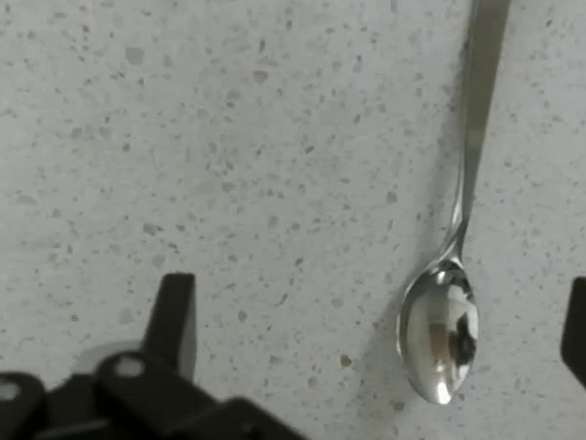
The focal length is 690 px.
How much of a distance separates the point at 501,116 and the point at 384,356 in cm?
10.0

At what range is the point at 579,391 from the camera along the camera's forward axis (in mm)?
314

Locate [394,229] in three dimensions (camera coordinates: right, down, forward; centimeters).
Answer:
(3.6, 0.3, 25.0)

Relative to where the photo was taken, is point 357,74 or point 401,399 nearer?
point 357,74

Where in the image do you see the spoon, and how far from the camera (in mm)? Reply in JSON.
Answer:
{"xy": [473, 147], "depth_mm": 244}

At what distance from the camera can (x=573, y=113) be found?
0.829 ft

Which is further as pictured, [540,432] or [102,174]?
[540,432]

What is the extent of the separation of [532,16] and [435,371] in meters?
0.13

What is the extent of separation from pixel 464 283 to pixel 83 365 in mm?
139

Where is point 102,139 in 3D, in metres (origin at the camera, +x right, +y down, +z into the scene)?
(-0.058, -0.024, 0.205)

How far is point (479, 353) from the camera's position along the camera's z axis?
287mm

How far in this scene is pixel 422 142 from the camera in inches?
9.40

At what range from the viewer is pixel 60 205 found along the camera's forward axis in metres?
0.21

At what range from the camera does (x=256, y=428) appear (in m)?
0.09

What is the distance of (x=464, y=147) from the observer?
0.24 meters

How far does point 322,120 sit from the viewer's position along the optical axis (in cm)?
22.5

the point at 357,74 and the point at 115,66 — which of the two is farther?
the point at 357,74

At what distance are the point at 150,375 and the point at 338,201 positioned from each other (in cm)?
13.7
